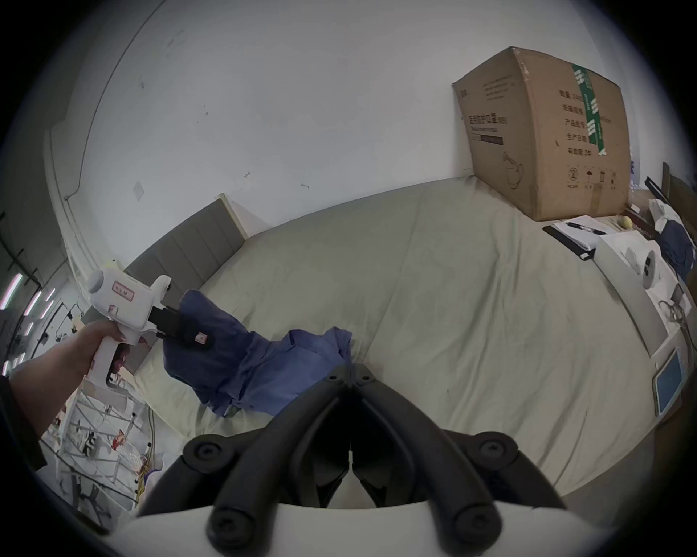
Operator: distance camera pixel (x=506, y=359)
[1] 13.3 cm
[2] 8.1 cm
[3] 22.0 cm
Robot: 3
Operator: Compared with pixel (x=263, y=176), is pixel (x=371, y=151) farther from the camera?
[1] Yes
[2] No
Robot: 2
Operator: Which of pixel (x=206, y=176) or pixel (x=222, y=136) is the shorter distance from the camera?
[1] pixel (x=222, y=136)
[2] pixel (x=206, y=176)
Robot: 1
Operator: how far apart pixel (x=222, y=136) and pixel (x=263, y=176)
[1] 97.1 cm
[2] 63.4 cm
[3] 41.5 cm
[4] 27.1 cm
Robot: 3
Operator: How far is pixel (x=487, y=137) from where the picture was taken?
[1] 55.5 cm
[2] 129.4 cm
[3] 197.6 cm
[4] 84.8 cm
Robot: 1
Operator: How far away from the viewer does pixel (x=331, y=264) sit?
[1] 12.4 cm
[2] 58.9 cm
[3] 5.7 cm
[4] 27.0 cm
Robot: 2
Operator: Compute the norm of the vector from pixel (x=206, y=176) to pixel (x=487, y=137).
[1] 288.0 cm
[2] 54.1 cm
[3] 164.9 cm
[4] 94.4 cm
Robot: 3
